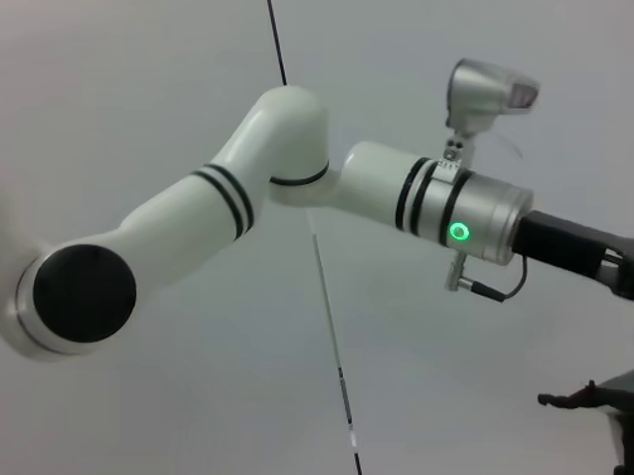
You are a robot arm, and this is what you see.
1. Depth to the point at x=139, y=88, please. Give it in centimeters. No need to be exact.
81 cm, roughly.
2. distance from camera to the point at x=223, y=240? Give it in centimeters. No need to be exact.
The camera is 52 cm from the point at x=223, y=240.
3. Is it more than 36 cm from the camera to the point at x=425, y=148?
Yes
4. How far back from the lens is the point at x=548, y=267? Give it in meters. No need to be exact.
Somewhere near 0.81 m.
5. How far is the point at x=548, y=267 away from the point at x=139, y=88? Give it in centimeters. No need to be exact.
Estimated: 47 cm.
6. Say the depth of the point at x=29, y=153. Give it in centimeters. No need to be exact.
81 cm.
